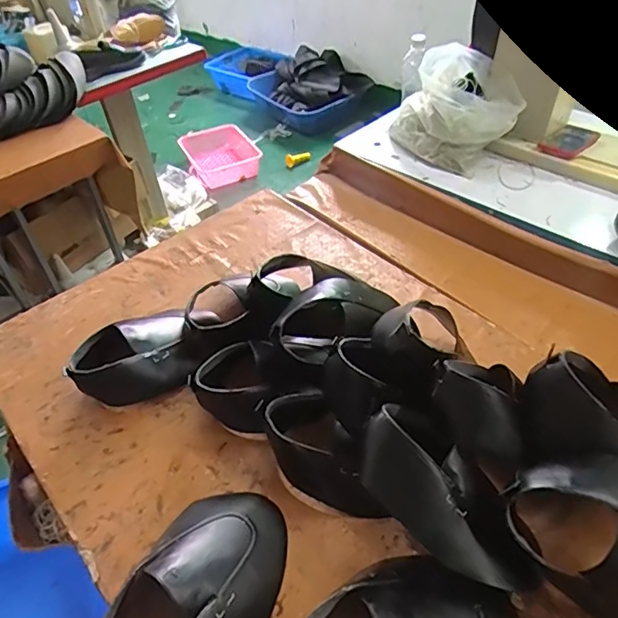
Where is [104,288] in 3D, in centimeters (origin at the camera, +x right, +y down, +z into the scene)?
(-39.2, -4.0, 101.4)

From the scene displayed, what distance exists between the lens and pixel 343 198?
1232mm

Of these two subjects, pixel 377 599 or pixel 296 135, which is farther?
pixel 296 135

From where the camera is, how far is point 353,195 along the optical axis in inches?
48.19

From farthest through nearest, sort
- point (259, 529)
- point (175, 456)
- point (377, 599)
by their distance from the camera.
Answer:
point (175, 456), point (259, 529), point (377, 599)

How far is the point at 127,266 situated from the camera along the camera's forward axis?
3.411 ft

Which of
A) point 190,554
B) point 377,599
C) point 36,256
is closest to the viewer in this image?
point 377,599

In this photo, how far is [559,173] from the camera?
1.073 metres

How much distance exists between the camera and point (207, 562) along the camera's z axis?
59.7 cm

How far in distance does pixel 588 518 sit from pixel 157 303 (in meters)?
0.741

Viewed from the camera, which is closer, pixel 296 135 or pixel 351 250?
pixel 351 250

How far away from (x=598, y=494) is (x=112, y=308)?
806mm

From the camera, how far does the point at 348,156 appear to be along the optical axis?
4.099 feet

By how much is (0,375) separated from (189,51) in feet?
4.344

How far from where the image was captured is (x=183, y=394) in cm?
82.7

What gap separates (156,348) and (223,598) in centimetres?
38.4

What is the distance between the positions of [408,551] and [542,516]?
0.172 metres

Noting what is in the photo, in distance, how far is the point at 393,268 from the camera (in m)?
1.006

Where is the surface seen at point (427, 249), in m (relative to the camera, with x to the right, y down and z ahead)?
(0.237, -0.119, 1.055)

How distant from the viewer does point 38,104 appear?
151.4 centimetres

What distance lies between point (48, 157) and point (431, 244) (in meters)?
1.036

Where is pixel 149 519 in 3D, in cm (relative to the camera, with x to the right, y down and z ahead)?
(-20.6, 27.2, 68.5)
